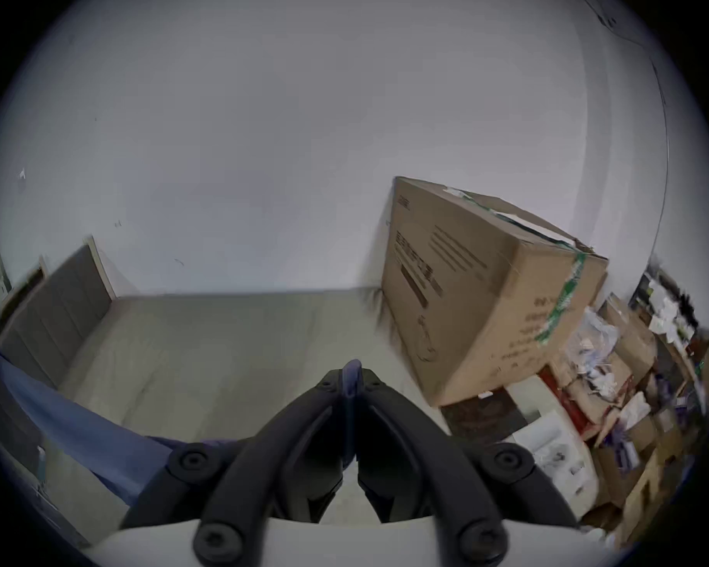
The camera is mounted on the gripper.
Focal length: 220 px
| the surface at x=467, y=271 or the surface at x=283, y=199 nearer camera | the surface at x=467, y=271 |
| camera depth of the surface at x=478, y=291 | 38.2 centimeters |
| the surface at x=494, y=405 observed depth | 52.4 centimeters |
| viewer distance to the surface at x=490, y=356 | 43.1 centimeters |
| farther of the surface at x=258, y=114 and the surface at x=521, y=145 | the surface at x=521, y=145 |
